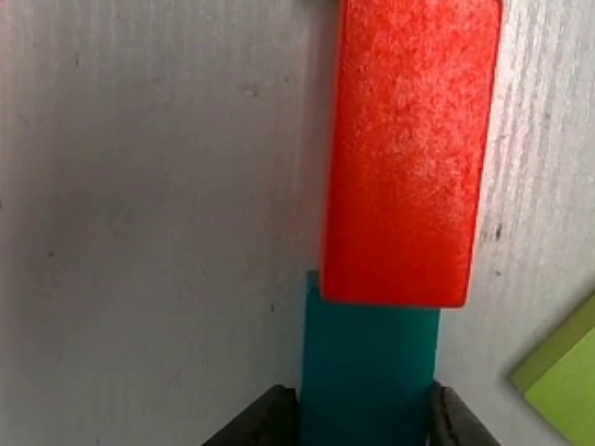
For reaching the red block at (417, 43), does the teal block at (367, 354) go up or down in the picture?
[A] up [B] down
[A]
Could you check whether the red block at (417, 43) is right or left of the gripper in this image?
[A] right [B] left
[A]
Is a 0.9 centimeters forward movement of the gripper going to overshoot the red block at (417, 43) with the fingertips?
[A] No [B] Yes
[A]
